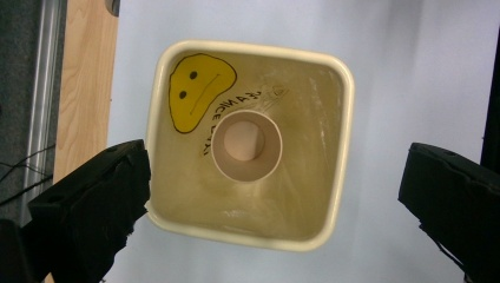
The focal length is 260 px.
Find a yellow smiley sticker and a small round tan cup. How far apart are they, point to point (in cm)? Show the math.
Yellow smiley sticker: pixel (203, 74), depth: about 24.0 cm
Small round tan cup: pixel (247, 144), depth: about 32.7 cm
Difference in the image plane: about 7.7 cm
Depth difference = 32.7 - 24.0 = 8.7 cm
Distance = sqrt(difference in the image plane^2 + depth difference^2) = sqrt(7.7^2 + 8.7^2) = 11.6 cm
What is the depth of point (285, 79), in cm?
23.8
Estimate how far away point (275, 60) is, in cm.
20.4
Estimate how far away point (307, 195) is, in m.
0.244
